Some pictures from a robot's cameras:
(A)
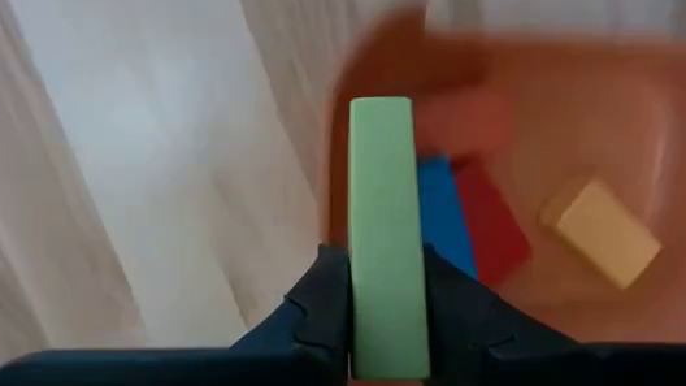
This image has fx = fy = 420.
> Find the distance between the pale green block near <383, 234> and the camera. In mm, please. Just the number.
83
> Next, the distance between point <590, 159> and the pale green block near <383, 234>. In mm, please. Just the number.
185
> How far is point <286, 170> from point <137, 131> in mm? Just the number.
67
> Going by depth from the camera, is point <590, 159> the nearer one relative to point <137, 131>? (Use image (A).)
No
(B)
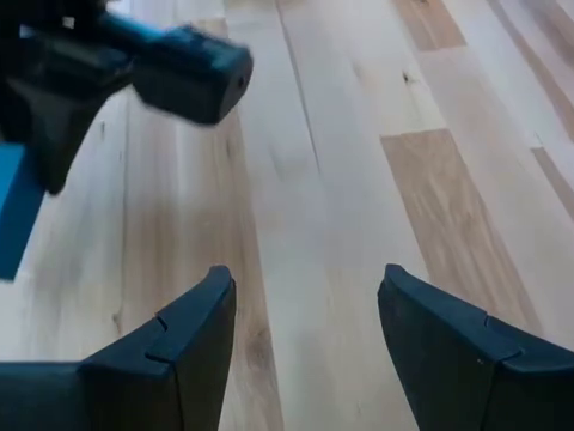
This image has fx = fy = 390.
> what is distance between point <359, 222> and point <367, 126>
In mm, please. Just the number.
73
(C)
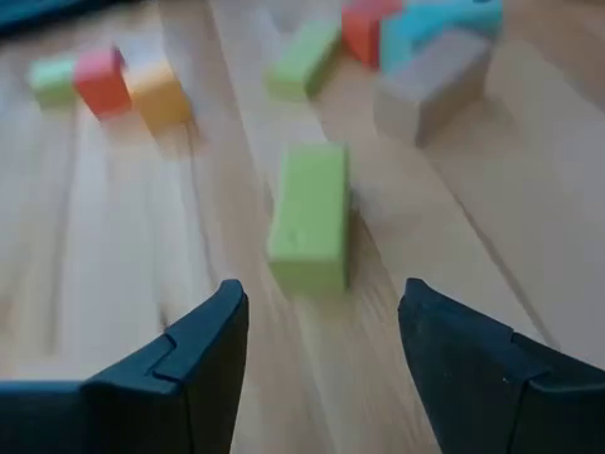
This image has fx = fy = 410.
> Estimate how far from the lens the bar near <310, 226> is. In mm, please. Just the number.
165
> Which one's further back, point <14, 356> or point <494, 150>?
point <494, 150>
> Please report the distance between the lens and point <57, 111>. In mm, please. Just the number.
293
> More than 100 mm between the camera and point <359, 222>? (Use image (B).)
Yes
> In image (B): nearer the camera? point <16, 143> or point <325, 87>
point <16, 143>
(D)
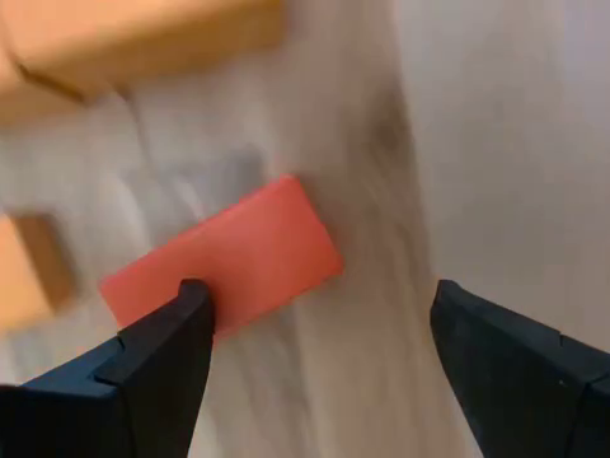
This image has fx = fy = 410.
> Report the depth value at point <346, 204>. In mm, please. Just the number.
107
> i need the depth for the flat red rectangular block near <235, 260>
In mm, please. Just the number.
98
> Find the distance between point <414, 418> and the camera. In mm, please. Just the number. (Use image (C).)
147
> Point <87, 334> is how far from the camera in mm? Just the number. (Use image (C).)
184
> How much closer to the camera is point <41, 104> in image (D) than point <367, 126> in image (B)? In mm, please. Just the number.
165
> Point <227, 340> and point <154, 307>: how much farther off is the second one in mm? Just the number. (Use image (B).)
108
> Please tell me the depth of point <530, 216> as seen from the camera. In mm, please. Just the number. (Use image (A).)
219
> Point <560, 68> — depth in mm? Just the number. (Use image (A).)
204
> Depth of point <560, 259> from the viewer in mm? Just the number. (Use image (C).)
175
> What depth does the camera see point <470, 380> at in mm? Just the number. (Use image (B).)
66
